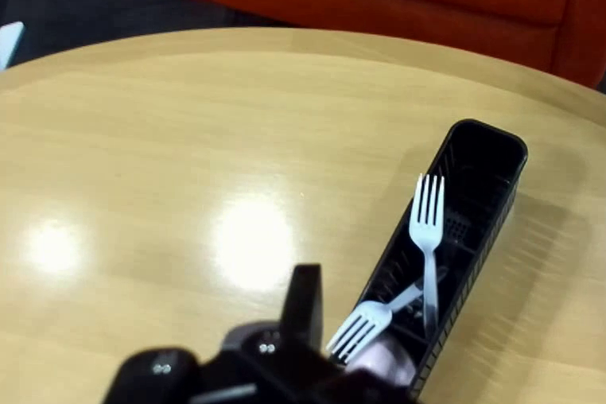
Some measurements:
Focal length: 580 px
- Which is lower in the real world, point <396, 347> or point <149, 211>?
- Point <149, 211>.
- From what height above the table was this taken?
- 52.6 cm.
